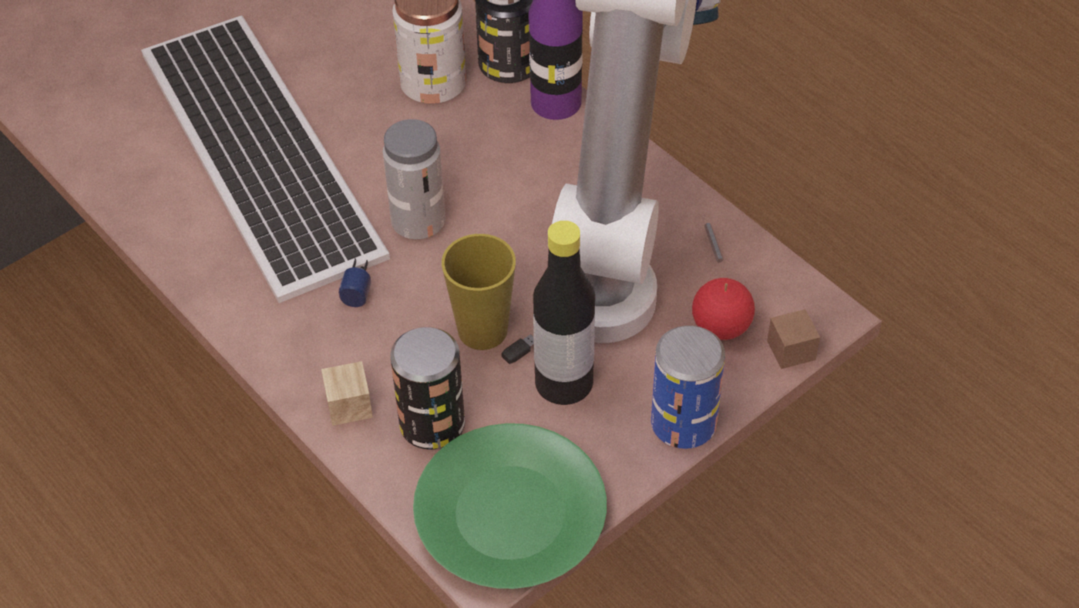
The bottle at (563, 321) is at a depth of 5.3ft.
The z-distance from the camera to the plug at (354, 285) is 5.8ft.
From where the picture was taken, the plate at (509, 505) is about 5.4ft away.
In camera coordinates, point (194, 64) has a depth of 6.6ft.
From the viewpoint, point (987, 292) is farther than the jar at (414, 179) by approximately 3.2ft.
